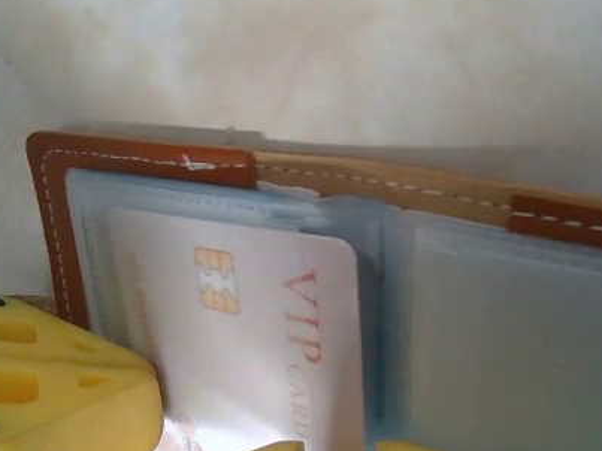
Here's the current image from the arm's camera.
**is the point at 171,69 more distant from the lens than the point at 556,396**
Yes.

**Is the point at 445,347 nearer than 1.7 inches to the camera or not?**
No.

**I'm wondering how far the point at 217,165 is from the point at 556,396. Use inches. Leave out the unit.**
2.6

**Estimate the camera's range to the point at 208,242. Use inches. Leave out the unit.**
4.0

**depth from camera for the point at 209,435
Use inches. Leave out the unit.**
4.6

